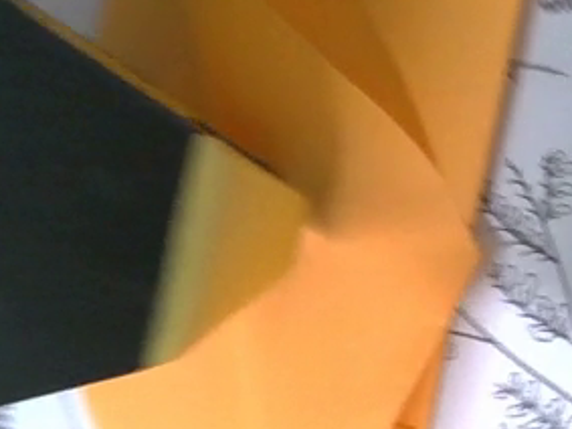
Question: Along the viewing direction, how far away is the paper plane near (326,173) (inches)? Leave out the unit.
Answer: 5.9

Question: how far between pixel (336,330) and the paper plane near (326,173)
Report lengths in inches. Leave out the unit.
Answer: 1.2

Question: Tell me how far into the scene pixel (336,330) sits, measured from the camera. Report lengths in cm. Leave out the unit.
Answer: 15.2

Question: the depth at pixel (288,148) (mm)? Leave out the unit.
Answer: 156

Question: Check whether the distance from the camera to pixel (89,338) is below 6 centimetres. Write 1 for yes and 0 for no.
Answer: 0

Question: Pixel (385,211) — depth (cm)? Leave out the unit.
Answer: 14.4

